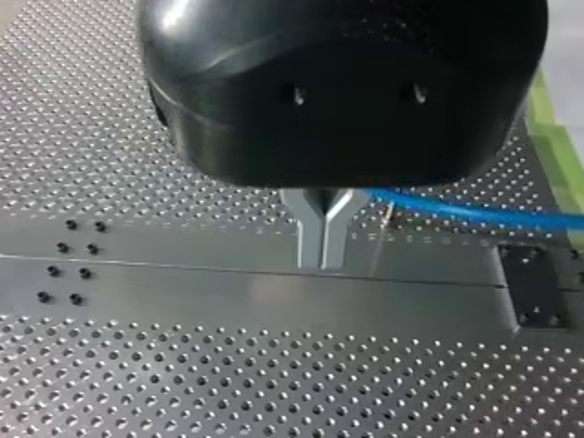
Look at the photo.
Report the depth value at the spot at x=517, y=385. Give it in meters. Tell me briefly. Roughly 0.489m from the viewpoint.
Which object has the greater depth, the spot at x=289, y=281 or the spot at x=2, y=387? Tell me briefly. The spot at x=289, y=281, it's more distant.
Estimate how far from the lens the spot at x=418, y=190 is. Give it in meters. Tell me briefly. That's 0.648m.
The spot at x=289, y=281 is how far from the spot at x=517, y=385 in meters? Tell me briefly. Close to 0.225m.
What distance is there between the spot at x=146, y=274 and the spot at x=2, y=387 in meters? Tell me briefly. Close to 0.157m.
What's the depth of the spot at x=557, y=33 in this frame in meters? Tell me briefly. I'd estimate 0.902m.
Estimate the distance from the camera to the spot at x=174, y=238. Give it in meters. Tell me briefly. The camera is 0.574m from the spot at x=174, y=238.
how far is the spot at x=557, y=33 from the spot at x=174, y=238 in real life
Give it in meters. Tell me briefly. 0.707m or so.
